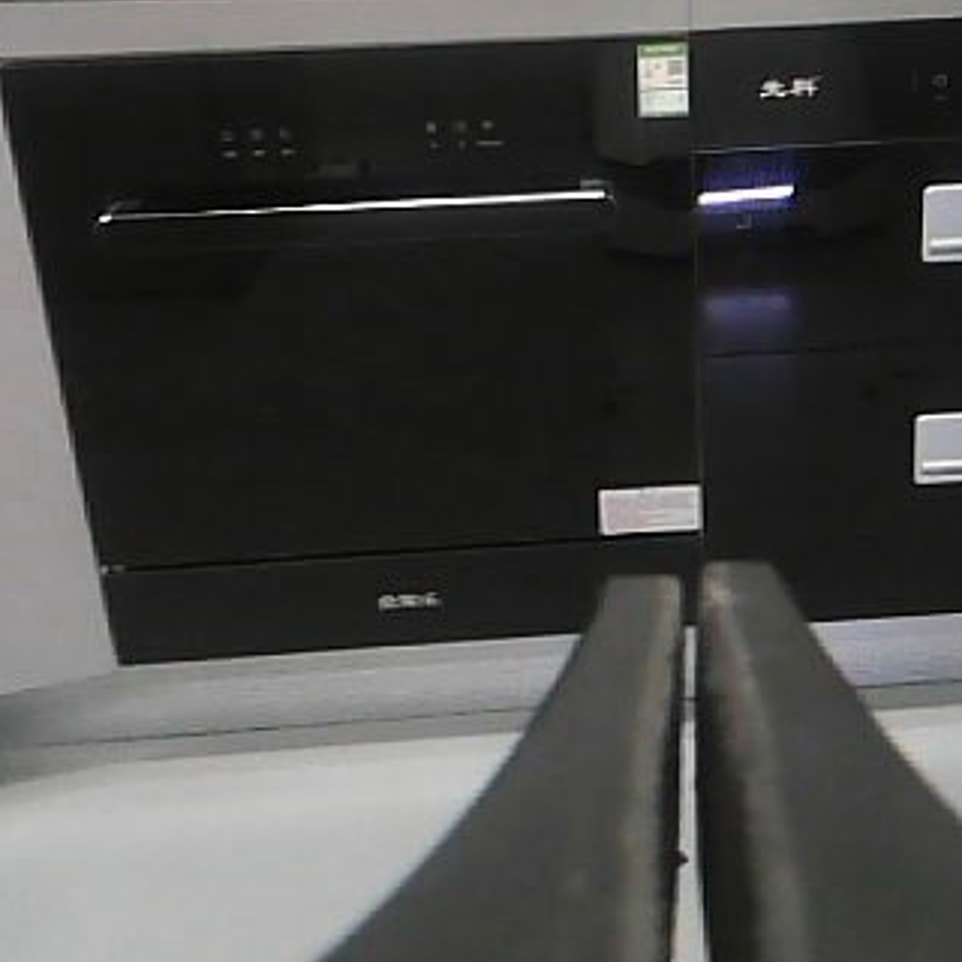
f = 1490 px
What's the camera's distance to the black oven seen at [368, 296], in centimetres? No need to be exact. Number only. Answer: 135
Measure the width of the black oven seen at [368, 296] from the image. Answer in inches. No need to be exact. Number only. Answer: 23
